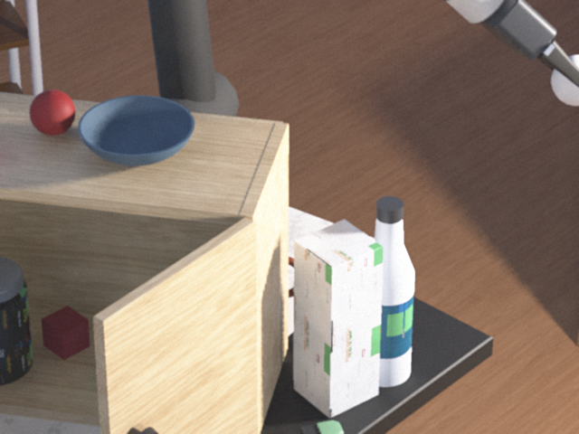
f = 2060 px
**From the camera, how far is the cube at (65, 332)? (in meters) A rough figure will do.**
Somewhere near 2.3m.

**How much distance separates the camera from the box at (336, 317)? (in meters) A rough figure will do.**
Its depth is about 2.2m.

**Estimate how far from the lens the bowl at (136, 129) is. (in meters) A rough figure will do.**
About 2.2m.

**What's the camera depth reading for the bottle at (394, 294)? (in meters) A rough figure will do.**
Estimated at 2.3m.

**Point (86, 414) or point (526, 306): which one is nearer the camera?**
That would be point (86, 414).

